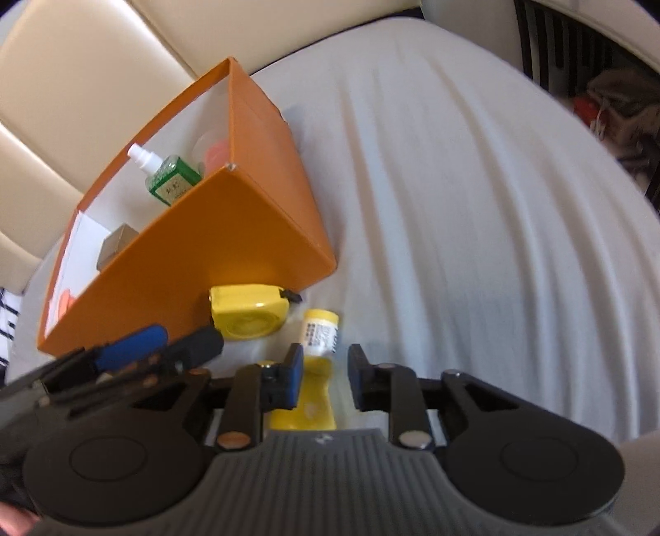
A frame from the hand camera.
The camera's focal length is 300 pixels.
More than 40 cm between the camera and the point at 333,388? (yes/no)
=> No
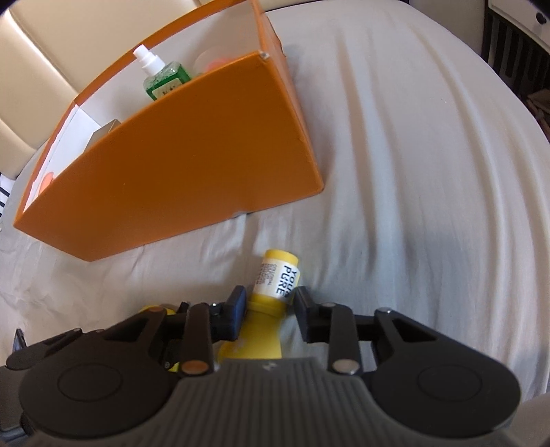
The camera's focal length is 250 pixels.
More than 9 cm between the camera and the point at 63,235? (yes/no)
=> Yes
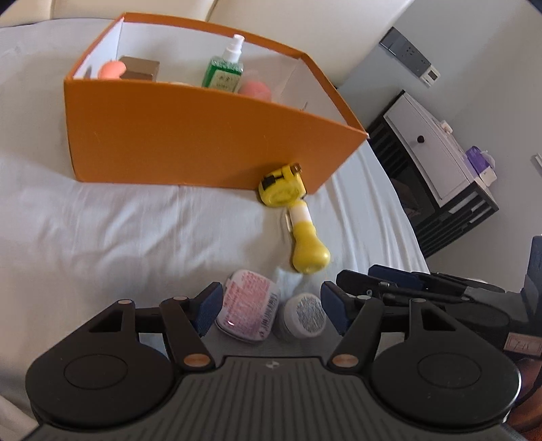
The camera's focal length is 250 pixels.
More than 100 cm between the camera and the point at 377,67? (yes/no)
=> No
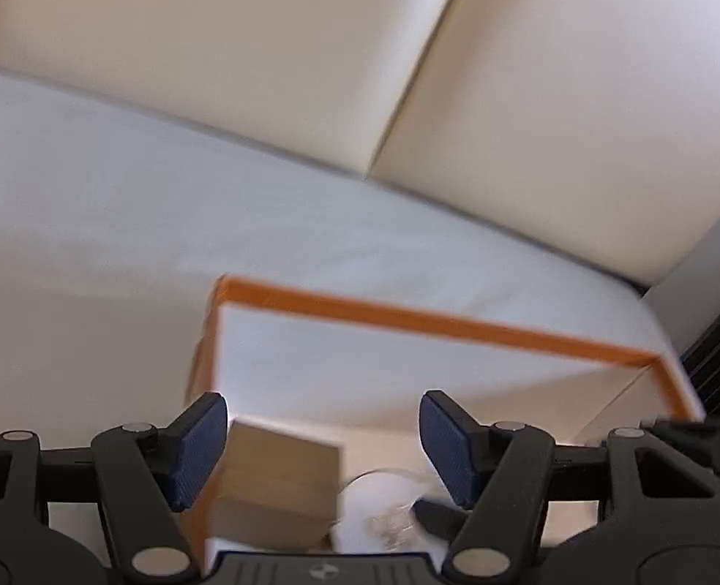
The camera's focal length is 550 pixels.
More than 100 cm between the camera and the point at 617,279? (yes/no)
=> No
